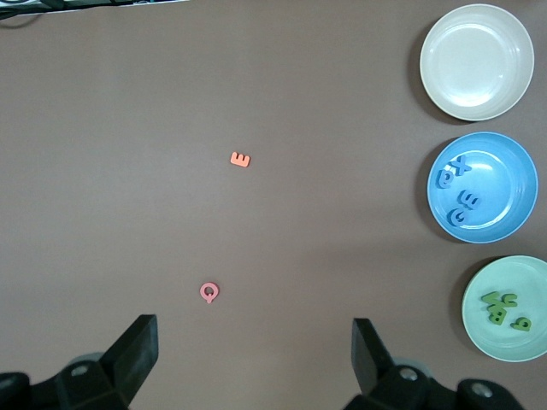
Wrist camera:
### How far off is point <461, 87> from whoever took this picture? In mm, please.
594

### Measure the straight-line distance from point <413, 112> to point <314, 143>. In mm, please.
190

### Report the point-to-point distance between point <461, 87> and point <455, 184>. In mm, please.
176

